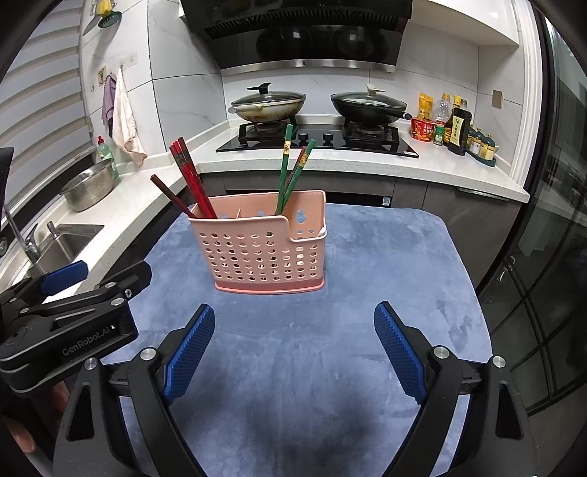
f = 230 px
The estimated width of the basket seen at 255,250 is 7.0 inches.
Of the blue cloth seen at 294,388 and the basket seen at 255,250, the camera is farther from the basket.
